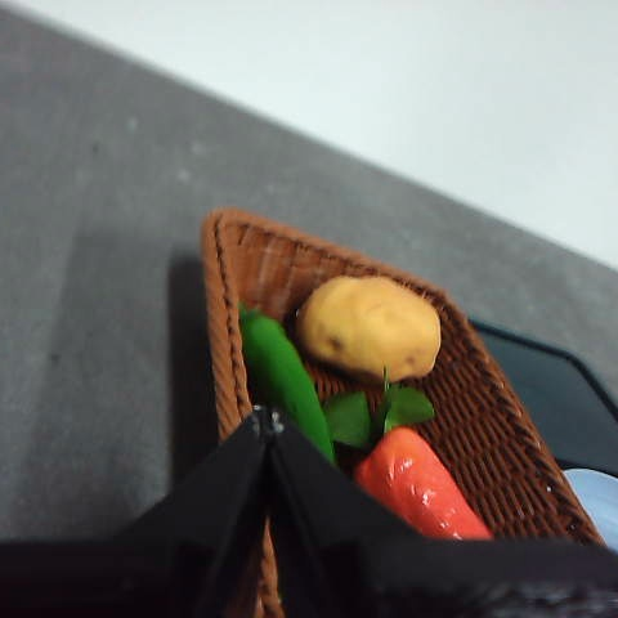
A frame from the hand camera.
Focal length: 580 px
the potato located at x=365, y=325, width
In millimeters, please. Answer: 87mm.
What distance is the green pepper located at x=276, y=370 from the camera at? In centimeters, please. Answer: 29.8cm.
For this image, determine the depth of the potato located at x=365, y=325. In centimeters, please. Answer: 33.5cm.
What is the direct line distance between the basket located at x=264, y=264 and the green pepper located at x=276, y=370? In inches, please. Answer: 3.9in.
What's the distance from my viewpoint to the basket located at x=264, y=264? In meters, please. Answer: 0.377m.
